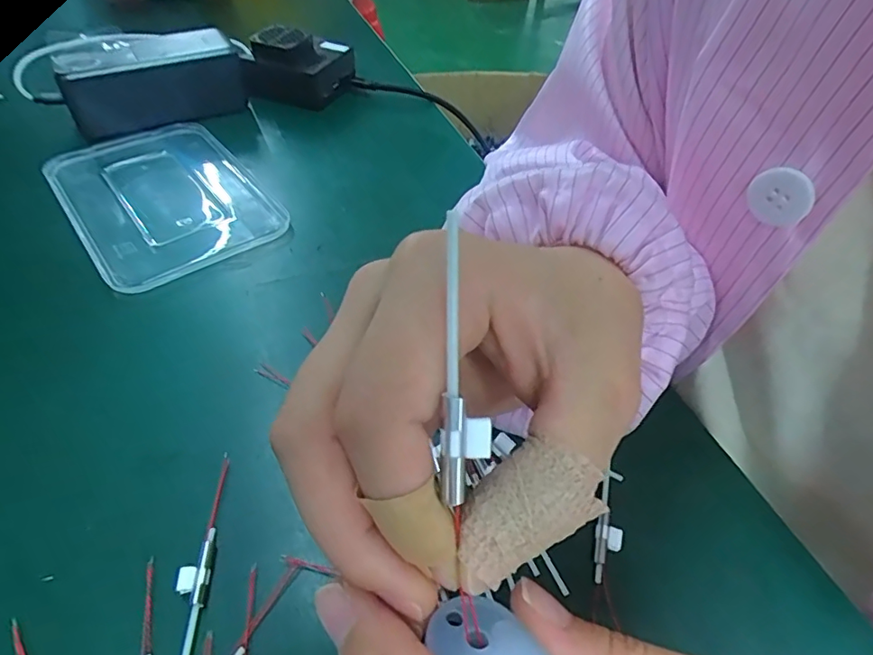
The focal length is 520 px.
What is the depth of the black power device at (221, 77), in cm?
43.4
